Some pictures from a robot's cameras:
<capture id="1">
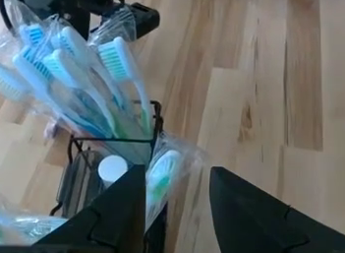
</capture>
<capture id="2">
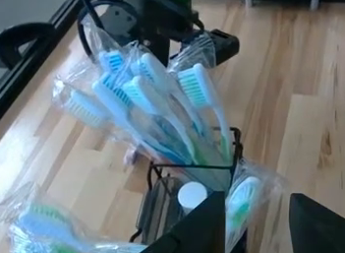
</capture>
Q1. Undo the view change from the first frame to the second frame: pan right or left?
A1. Right.

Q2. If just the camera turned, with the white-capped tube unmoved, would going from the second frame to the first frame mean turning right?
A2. Yes.

